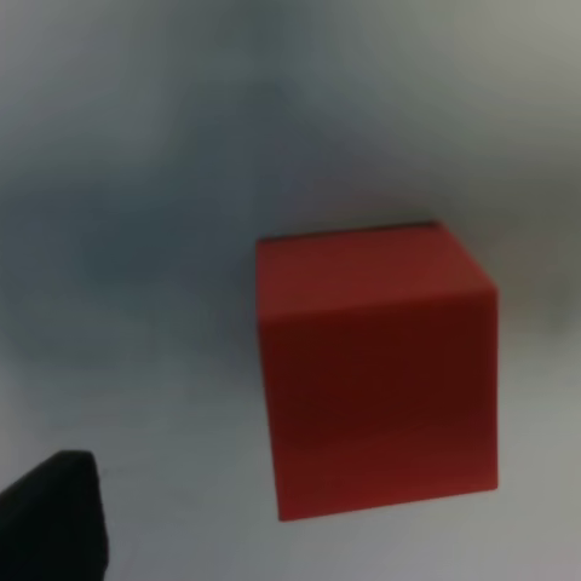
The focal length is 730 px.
Report the depth value at the cube at 374,369. I need it in inches. Answer in JSON.

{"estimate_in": 4.6}

gripper aperture needed for the cube at 374,369 in inches? Answer in JSON.

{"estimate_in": 1.5}

